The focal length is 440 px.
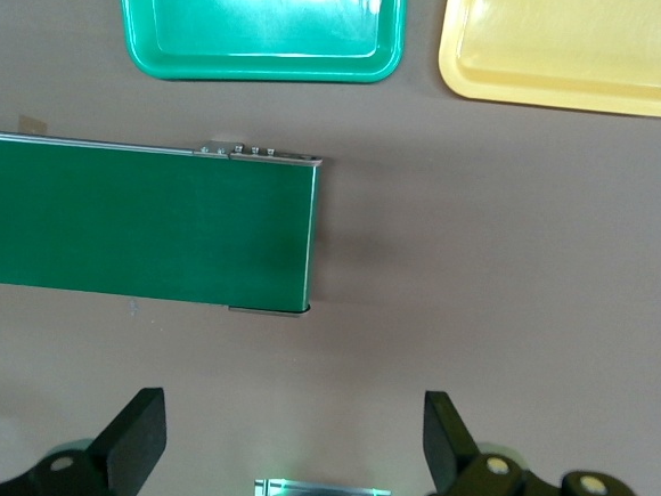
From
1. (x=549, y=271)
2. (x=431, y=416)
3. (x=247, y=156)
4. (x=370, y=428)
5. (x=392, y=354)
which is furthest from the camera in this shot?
(x=370, y=428)

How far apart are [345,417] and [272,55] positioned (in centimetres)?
45.1

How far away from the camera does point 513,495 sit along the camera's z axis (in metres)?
0.10

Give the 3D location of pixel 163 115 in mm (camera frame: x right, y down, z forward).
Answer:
(-171, -135, 446)

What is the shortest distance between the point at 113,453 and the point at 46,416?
62.6 centimetres

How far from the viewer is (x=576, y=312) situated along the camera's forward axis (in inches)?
20.25

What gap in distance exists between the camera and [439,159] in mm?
452

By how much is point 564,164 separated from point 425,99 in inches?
6.28

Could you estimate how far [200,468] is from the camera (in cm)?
63.7

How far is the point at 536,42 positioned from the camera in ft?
1.34

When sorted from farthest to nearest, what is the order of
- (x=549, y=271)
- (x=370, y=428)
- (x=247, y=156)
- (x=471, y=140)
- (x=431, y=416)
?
(x=370, y=428) > (x=549, y=271) > (x=471, y=140) > (x=247, y=156) > (x=431, y=416)

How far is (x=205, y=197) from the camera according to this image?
406 millimetres

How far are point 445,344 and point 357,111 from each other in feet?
0.97

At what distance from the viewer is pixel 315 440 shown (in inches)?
23.91

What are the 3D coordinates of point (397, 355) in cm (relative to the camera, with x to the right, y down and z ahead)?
(8.2, 13.2, 54.7)

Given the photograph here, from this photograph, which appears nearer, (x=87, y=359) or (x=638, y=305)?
(x=638, y=305)

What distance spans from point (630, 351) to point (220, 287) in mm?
489

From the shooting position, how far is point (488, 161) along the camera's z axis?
451mm

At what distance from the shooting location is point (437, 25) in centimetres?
40.5

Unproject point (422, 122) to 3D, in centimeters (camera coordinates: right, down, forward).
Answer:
(9.2, -12.5, 43.9)

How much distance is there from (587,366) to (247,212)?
45.2 centimetres

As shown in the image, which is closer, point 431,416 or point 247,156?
point 431,416

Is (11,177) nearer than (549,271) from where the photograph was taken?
Yes
